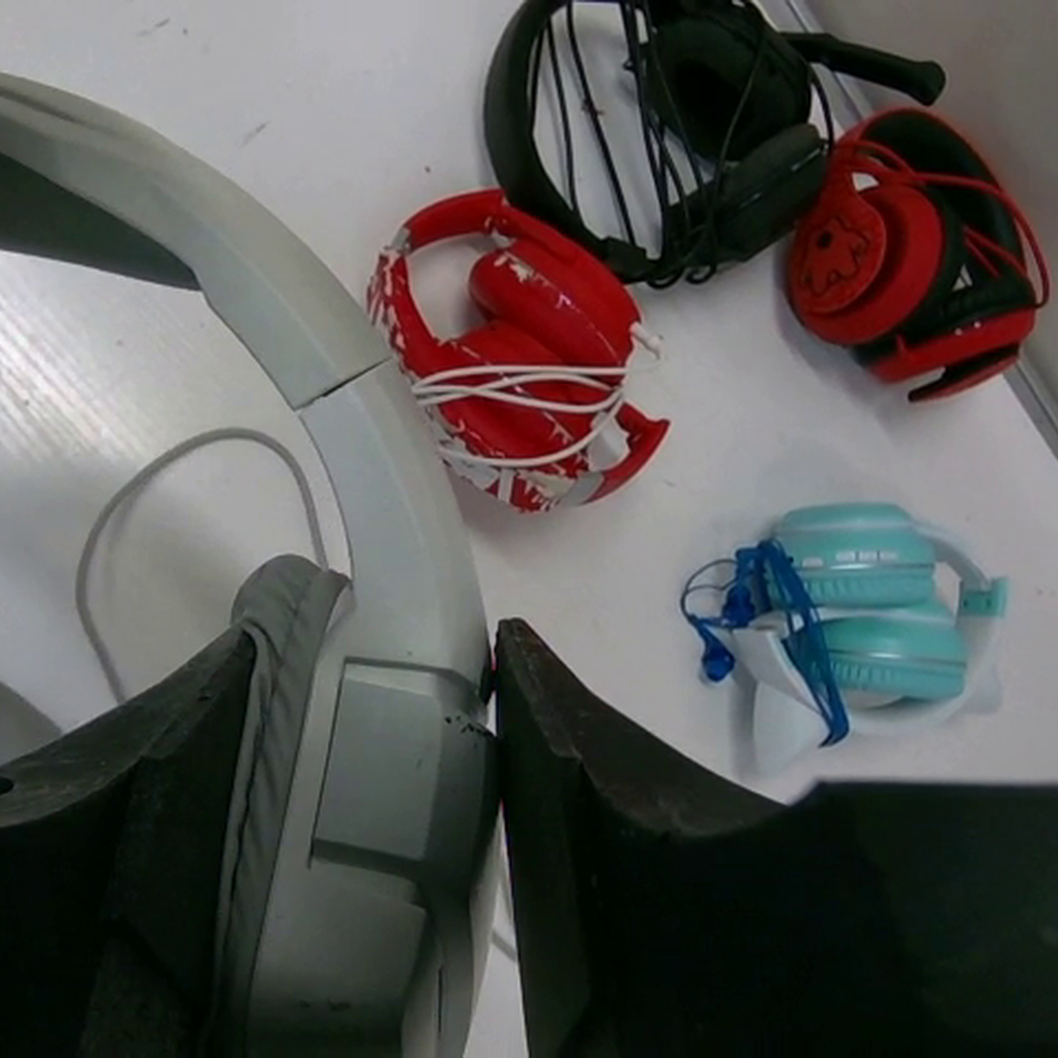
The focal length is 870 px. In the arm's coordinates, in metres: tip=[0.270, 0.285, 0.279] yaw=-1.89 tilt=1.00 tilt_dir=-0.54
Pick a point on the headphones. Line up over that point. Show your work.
Headphones: at (523, 397)
Spot straight below the gripper: (384, 633)
Gap right in the image ≈ 0.109 m
Gap up in the image ≈ 0.089 m
Image right, in the arm's axes = (cos(yaw), sin(yaw)) = (cos(-1.89), sin(-1.89)) = (-0.314, -0.949)
Image up, in the arm's axes = (-sin(yaw), cos(yaw)) = (0.949, -0.314)
Move = gap right · image right + gap up · image up = 0.109 · (-0.314, -0.949) + 0.089 · (0.949, -0.314) = (0.050, -0.131) m
Target = tip + move = (0.270, 0.285) + (0.050, -0.131) = (0.320, 0.154) m
Distance to move = √(0.050² + (-0.131)²) = 0.140 m
Lined up already (within 0.02 m)? 0.140 ≥ 0.02, so no
